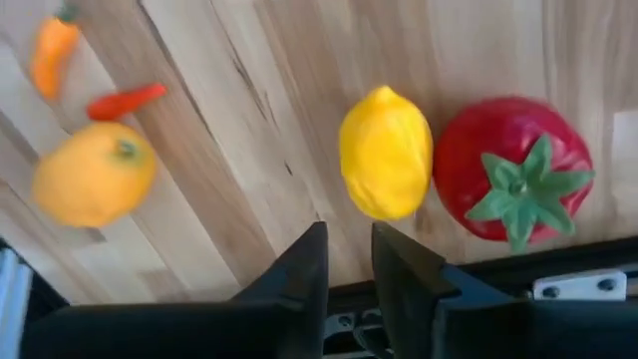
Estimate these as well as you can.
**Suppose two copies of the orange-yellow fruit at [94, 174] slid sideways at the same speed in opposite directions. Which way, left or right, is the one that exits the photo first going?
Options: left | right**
left

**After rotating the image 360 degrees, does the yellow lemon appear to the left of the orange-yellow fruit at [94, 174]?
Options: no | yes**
no

